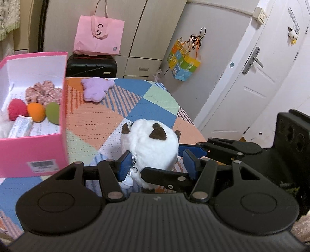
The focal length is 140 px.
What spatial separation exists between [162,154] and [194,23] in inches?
44.95

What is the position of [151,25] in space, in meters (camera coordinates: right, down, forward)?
(-0.033, -0.753, 0.982)

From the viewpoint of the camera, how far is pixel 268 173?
0.113 meters

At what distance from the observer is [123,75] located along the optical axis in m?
1.222

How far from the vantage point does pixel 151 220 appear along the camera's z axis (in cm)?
4.3

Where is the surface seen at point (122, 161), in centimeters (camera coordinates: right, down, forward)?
(-2.8, 3.5, 11.5)

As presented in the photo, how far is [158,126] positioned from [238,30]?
839 millimetres

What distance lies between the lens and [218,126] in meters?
1.171

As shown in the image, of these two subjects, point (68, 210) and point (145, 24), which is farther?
point (145, 24)

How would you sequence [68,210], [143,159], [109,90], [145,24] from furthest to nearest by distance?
[145,24] > [109,90] > [143,159] > [68,210]

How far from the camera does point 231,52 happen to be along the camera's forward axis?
69.5 cm

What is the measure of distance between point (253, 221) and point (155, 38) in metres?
1.278

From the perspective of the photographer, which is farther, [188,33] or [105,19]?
[188,33]

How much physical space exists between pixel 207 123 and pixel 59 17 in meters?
1.336

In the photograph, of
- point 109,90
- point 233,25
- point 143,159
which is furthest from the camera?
point 233,25

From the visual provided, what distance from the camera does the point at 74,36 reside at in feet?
2.500

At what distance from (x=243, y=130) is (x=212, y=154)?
5.229 feet

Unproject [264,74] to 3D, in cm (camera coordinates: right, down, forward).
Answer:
(86.1, -35.8, 88.3)

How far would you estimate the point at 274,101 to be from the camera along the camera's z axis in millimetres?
1192

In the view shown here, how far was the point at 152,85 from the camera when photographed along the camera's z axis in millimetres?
547

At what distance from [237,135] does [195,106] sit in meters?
0.884

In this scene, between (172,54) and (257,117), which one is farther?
(257,117)

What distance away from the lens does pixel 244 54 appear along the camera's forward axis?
2.302 ft
